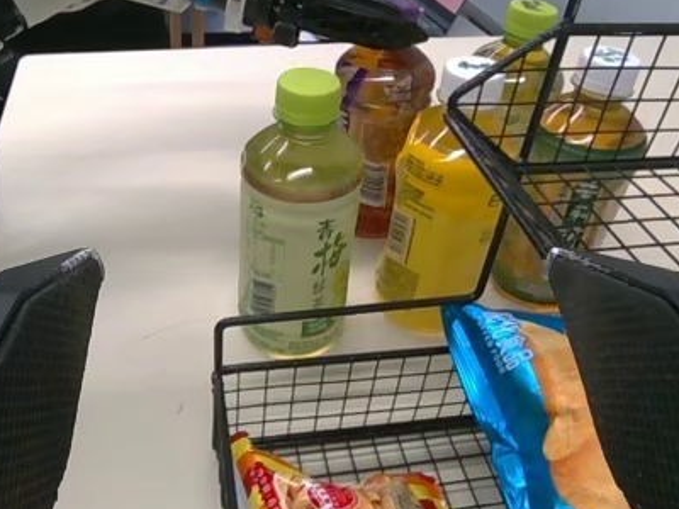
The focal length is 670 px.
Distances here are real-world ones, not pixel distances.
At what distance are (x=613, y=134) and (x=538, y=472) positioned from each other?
0.18 meters

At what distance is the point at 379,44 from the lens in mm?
373

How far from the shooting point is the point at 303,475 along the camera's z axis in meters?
0.26

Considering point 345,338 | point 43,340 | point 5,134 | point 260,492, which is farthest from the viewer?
point 5,134

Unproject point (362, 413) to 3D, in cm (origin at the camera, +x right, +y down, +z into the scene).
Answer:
(1.1, 8.0, 34.4)

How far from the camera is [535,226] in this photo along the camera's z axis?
0.603ft

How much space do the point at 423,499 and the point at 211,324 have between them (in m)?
0.16

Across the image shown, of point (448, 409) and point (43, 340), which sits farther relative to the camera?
point (448, 409)

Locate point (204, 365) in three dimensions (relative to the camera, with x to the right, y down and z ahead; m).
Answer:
(-0.074, 0.061, 0.363)

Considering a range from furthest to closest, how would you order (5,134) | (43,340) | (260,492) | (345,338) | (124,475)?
1. (5,134)
2. (345,338)
3. (124,475)
4. (260,492)
5. (43,340)

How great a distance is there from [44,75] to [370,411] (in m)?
0.47

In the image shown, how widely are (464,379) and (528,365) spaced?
0.099 feet

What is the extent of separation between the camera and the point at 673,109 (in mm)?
626

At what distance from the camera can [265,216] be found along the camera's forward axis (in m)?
0.32

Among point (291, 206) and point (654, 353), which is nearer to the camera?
point (654, 353)

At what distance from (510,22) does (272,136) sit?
0.597 ft

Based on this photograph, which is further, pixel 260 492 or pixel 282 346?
pixel 282 346

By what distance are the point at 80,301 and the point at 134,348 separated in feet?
0.95

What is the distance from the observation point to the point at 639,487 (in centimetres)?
8.5

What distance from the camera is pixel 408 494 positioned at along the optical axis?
0.883 ft

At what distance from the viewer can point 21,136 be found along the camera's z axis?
0.52 meters

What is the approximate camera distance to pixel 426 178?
33.5 cm

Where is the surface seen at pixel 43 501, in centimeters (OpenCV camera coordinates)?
(-3.4, 2.9, 7.6)
